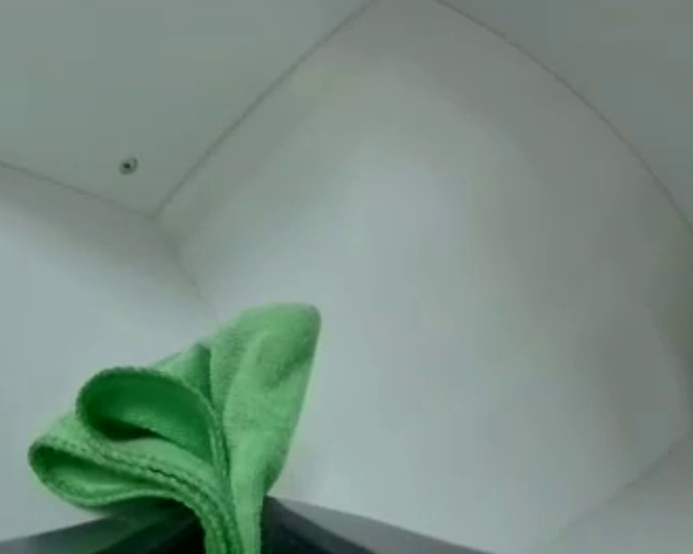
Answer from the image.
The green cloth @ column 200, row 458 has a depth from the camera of 3.0 inches.
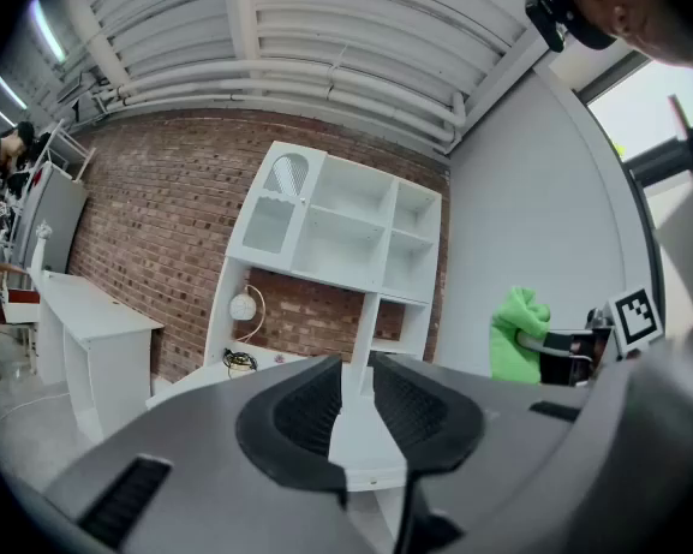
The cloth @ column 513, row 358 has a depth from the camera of 7.2 inches.
